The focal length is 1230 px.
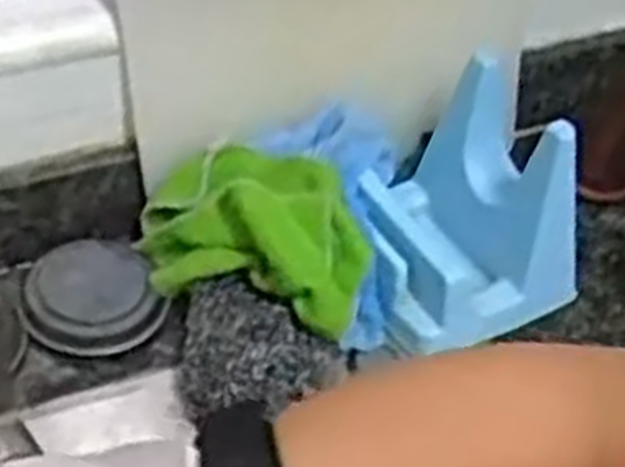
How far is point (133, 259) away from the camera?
2.383 ft

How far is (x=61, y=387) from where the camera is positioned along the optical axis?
0.677m

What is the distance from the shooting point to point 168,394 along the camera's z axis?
0.676 metres

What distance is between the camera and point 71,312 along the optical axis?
0.694 m

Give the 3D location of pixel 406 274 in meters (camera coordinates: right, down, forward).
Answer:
(0.053, 0.023, 0.692)

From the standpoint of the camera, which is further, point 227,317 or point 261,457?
point 227,317

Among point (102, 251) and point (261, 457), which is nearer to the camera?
point (261, 457)

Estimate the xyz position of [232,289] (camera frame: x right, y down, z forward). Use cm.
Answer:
(-4.6, 3.2, 70.2)

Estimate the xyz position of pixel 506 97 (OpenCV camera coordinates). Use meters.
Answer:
(0.114, -0.080, 0.728)

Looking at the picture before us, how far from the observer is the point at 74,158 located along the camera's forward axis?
2.348 feet

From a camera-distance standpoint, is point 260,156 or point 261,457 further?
point 260,156

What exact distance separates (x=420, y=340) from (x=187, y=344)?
0.136 metres

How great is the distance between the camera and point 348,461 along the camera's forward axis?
34.6cm

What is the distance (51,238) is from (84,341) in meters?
0.079

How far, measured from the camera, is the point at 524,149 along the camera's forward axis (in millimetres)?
882

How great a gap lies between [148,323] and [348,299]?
0.373 ft

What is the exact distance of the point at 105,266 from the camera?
2.356 ft

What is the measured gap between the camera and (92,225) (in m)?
0.741

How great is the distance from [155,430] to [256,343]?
0.075m

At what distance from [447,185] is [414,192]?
0.022 metres

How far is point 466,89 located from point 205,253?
0.586ft
